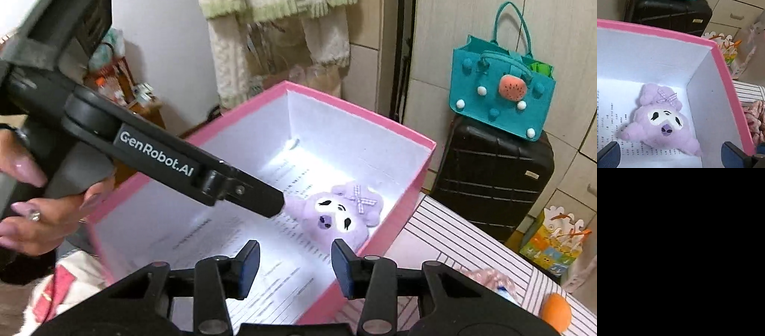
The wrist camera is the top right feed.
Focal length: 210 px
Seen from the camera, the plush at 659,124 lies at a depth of 0.257 m.
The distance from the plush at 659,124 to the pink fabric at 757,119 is 0.172 m.
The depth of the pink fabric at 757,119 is 0.332 m.
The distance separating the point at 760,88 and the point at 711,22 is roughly 0.857 m.
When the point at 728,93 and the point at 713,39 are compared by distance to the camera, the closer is the point at 728,93.
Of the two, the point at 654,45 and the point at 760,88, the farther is the point at 760,88.
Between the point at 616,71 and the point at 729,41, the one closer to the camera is the point at 616,71.
